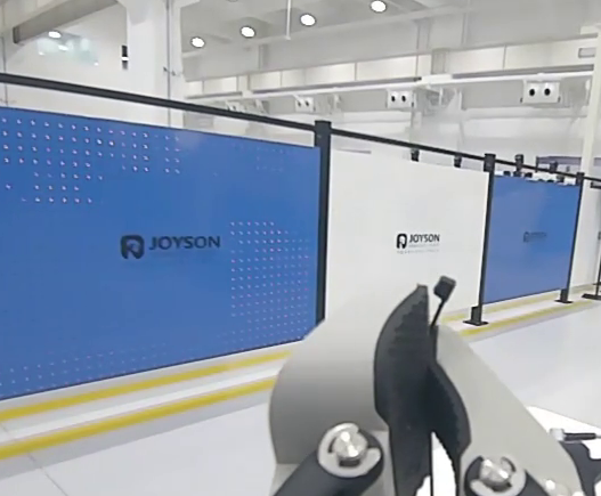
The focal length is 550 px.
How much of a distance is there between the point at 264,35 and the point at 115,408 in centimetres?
538.4

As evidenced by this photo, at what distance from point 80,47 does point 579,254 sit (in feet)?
18.966

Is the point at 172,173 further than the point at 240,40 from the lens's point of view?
No

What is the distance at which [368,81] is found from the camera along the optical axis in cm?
606.9

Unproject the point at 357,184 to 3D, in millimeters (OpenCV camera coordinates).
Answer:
(280, -308, 2718)

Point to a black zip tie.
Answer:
(432, 454)

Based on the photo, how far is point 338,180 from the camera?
264.2cm

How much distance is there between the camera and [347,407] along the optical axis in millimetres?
101

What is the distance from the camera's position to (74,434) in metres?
1.936

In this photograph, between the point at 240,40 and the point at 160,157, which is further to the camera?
the point at 240,40

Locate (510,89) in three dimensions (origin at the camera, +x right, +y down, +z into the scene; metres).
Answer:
(2.208, -1.702, 5.745)

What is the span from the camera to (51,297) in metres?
1.926

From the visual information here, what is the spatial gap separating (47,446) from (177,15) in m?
5.670

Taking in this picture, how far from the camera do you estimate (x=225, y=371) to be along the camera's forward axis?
252.6cm

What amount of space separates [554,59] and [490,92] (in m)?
0.717

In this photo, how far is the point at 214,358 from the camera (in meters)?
2.474

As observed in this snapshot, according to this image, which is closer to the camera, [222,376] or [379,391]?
[379,391]

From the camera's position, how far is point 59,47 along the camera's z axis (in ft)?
22.667
